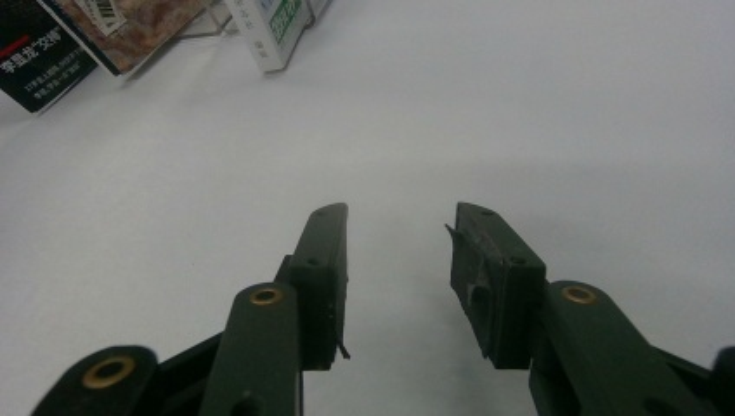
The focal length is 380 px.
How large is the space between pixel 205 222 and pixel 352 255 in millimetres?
78

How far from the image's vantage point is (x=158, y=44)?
285 mm

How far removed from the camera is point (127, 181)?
212 millimetres

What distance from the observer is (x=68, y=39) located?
11.63 inches

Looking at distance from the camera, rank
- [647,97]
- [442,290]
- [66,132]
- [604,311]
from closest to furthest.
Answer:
[604,311] < [442,290] < [647,97] < [66,132]

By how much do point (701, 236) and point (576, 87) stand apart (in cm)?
7.8

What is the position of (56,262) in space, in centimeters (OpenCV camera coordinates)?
(-15.7, 2.7, 18.9)

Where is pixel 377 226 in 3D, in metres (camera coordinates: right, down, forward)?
(0.004, 0.006, 0.150)

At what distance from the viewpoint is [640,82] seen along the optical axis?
0.155 meters

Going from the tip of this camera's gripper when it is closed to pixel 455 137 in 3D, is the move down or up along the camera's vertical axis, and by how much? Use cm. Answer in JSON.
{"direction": "up", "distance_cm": 4.0}

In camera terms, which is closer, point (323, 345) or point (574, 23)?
point (323, 345)

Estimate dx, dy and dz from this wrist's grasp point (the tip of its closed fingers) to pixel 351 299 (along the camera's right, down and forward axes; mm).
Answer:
(-15, 24, 23)

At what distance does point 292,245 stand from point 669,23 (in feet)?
0.641

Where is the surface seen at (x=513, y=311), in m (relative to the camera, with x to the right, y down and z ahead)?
(0.028, 0.019, 0.072)

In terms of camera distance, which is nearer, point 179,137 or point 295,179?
point 295,179

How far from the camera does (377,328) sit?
0.416 ft

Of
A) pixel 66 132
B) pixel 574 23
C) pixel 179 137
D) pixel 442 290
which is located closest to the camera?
pixel 442 290

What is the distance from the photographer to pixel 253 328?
0.063 m

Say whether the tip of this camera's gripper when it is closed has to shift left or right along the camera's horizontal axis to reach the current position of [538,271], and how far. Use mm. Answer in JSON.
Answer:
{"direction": "right", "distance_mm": 23}

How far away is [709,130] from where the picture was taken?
5.30 inches

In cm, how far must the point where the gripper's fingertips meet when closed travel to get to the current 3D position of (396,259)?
2.9

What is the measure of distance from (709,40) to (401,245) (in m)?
0.156

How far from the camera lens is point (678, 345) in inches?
4.01

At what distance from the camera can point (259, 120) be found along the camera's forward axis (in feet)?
0.690

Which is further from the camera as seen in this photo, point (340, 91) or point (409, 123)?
point (340, 91)

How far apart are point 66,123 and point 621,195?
343 millimetres

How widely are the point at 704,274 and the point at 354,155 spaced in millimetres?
131
